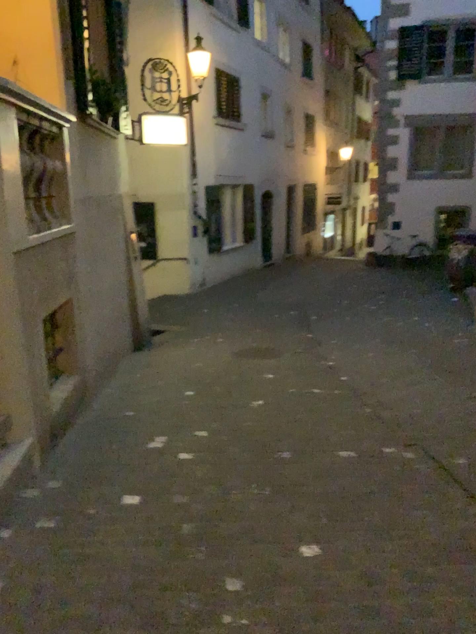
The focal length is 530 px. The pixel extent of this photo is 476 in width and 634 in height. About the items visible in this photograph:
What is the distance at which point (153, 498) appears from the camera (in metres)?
2.93

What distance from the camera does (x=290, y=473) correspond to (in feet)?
10.8

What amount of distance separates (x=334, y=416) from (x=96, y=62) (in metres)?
3.69

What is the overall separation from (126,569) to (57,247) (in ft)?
7.80

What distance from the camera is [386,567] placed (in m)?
2.33

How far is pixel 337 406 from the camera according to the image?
4613 millimetres

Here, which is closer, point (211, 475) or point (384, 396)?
point (211, 475)

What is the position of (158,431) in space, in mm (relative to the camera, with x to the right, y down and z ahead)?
(-589, 911, 3986)

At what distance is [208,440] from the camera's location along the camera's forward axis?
3797 mm

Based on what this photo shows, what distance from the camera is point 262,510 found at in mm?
2811

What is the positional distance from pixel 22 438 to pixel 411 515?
7.19 feet

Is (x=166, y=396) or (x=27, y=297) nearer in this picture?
(x=27, y=297)

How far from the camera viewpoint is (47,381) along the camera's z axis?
398 cm

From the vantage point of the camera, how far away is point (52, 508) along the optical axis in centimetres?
280

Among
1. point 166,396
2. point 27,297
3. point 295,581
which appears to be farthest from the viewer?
point 166,396

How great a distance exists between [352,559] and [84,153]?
3994 mm

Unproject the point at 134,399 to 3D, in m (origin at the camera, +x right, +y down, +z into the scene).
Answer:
(-0.93, 0.80, 4.76)

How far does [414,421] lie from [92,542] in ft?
9.07

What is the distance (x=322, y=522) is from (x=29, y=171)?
2.56 meters

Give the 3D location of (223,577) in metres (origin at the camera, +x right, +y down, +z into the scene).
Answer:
(-0.06, 1.13, 2.24)

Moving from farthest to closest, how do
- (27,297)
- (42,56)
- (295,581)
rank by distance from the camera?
(42,56)
(27,297)
(295,581)

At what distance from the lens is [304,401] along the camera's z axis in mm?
4734
